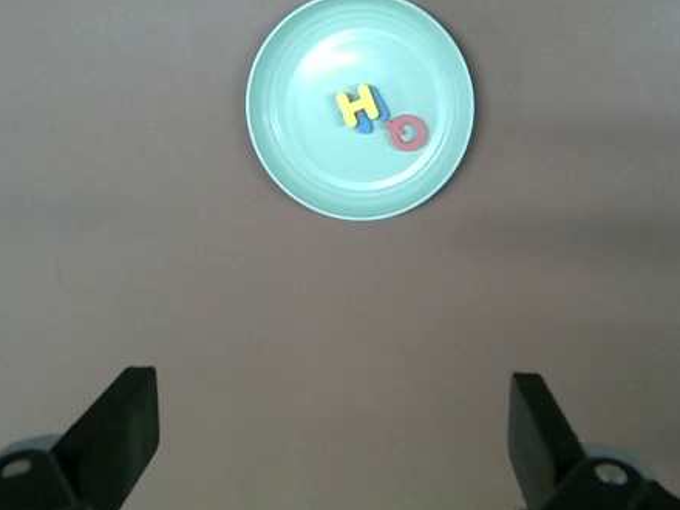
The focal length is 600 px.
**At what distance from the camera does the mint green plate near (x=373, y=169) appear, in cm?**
about 54.8 cm

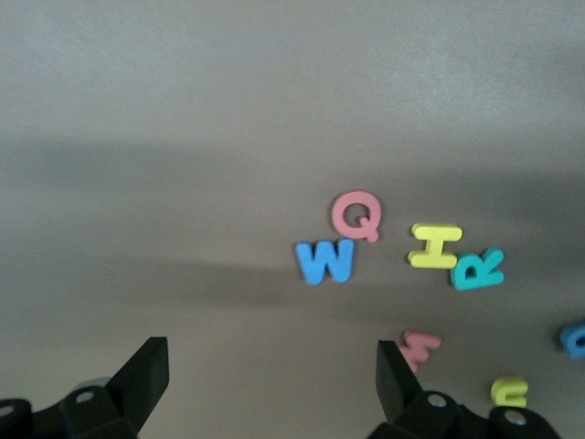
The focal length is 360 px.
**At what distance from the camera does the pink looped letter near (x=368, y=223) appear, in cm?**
about 23.8 cm

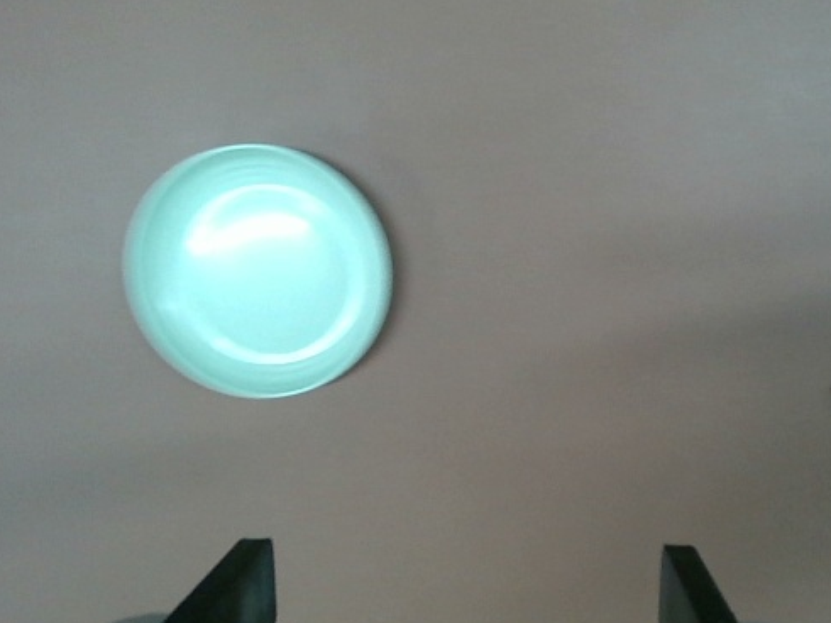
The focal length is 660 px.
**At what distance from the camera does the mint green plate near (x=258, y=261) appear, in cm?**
about 52.9 cm

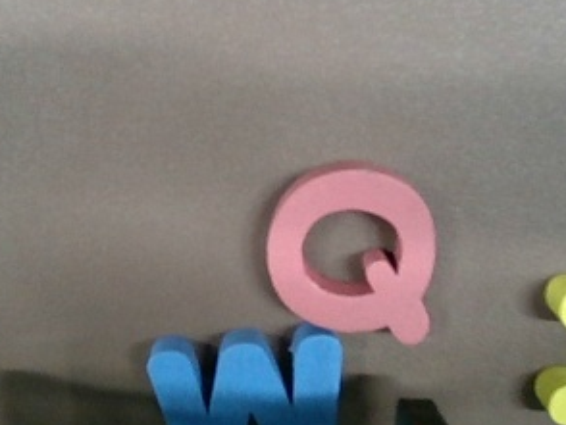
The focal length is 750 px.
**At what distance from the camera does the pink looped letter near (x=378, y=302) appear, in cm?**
about 14.5 cm

